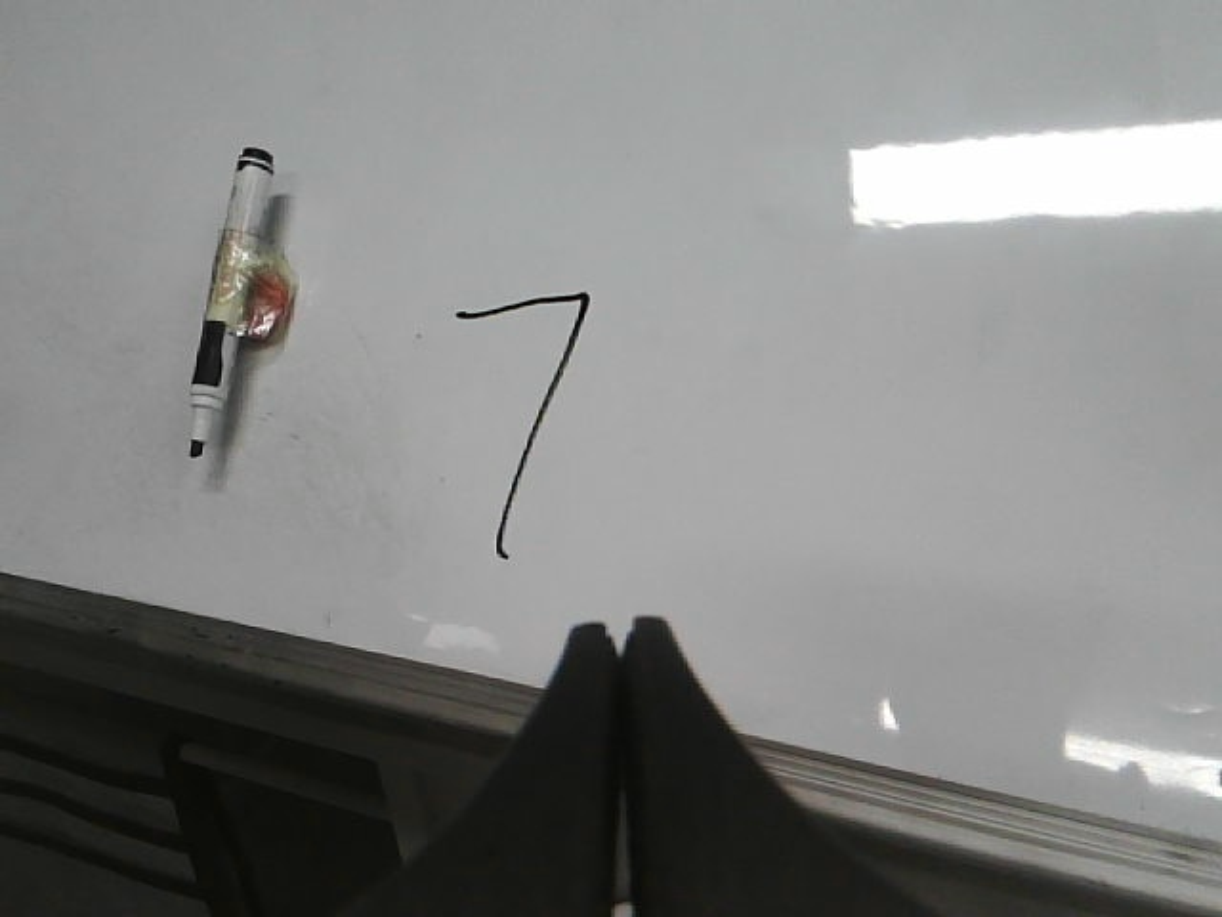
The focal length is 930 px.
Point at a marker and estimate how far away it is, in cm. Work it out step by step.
Pixel: (252, 180)
Endpoints: (196, 456), (257, 147)
Size in the image = sqrt((257 - 196)^2 + (456 - 147)^2) = 315 px
Real size ≈ 14.0 cm
Depth = focal length * real size / size in the image = 930 * 14.0 / 315 = 41.3 cm
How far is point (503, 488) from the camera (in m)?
0.361
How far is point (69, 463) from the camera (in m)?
0.456
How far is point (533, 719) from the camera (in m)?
0.089
